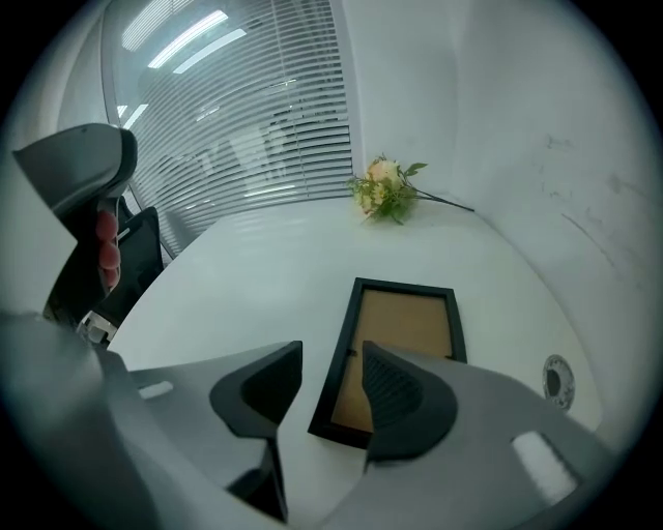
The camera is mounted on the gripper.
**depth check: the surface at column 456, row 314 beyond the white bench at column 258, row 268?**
No.

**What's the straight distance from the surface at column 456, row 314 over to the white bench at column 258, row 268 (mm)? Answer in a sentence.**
The segment joining the surface at column 456, row 314 and the white bench at column 258, row 268 has a length of 289 mm.

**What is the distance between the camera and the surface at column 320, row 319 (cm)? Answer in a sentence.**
In camera coordinates, the surface at column 320, row 319 has a depth of 16.9 cm.

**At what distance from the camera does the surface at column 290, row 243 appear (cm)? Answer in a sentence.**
The estimated depth of the surface at column 290, row 243 from the camera is 30.2 cm.

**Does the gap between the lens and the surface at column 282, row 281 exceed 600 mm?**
No.

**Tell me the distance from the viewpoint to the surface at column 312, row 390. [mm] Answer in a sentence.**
The depth of the surface at column 312, row 390 is 114 mm.

